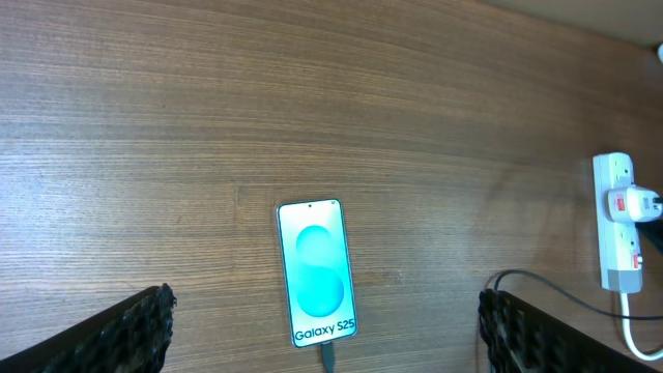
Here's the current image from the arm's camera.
How far do the fingertips need to slide left or right to match up with the phone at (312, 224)? [metres] No need to be exact.

left: 0.02

How far does the TCP still need to travel forward to reach the level of the phone? [metres] No need to be exact.

0.23

